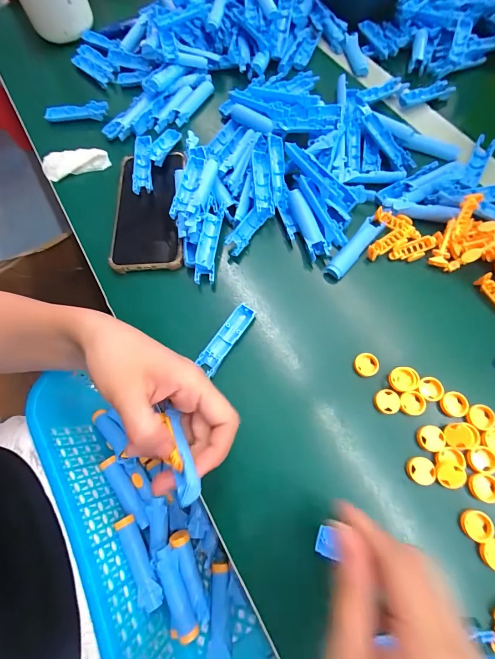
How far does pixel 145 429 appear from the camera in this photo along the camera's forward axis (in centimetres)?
18.3

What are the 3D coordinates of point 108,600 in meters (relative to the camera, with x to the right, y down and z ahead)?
(-0.117, 0.229, 0.269)

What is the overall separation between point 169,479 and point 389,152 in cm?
39.3

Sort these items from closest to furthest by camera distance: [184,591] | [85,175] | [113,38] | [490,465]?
1. [490,465]
2. [184,591]
3. [85,175]
4. [113,38]

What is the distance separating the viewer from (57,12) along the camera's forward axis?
0.447 m

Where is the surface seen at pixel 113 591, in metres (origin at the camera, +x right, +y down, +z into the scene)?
(-0.116, 0.229, 0.277)

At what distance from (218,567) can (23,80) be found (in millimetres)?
692

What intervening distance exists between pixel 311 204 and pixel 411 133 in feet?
0.491

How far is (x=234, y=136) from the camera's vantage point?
0.380m

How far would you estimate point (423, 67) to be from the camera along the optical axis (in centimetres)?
43.0

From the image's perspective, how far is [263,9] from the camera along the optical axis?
417mm

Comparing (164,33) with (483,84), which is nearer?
(164,33)

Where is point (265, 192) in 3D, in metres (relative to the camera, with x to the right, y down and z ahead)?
(0.019, -0.142, 0.329)

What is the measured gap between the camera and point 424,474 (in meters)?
0.239

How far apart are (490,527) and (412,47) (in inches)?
22.72

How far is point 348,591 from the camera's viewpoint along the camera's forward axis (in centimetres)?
14.7

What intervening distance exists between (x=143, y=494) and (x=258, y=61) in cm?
55.6

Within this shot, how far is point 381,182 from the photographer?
1.112 feet

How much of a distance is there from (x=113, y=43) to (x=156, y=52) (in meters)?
0.103

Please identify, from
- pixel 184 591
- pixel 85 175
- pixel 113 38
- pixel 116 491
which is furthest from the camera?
pixel 113 38

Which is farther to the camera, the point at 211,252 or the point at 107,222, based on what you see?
the point at 107,222

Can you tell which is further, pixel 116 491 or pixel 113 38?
pixel 113 38

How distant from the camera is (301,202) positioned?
32.5 centimetres
